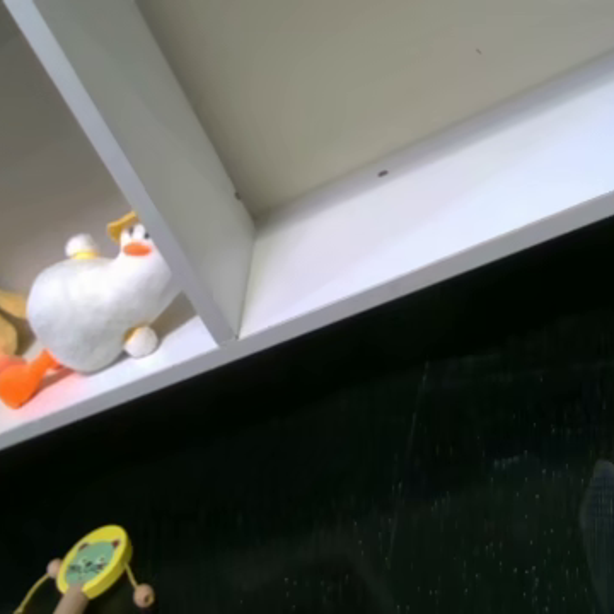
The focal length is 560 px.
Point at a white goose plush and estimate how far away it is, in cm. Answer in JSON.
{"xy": [98, 297], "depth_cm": 35.2}
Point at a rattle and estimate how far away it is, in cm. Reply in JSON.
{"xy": [94, 563], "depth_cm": 35.2}
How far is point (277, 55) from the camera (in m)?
0.429
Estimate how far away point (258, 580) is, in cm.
29.2
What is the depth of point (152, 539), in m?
0.356
